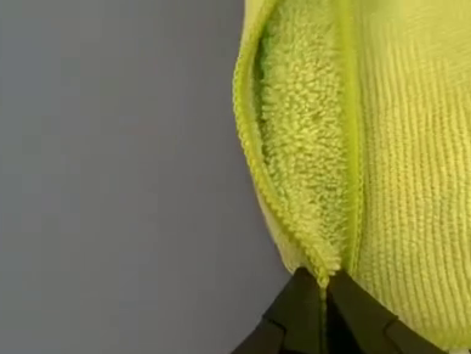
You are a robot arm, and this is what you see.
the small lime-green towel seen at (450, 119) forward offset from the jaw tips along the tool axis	2.4 centimeters
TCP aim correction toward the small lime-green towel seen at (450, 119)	right by 4.2 centimeters, then up by 4.3 centimeters
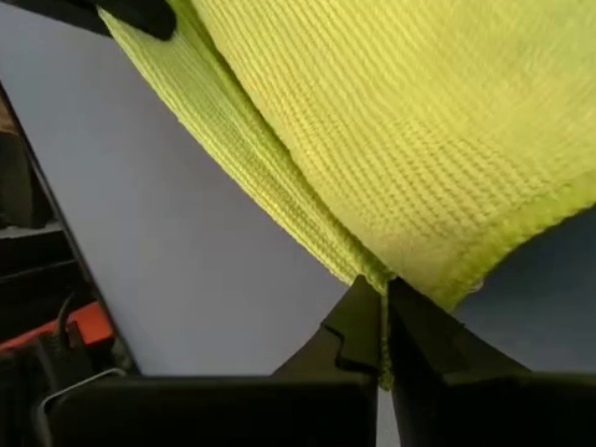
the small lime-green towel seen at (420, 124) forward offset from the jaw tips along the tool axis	0.8 centimeters
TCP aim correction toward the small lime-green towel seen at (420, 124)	right by 1.1 centimeters, then up by 4.4 centimeters
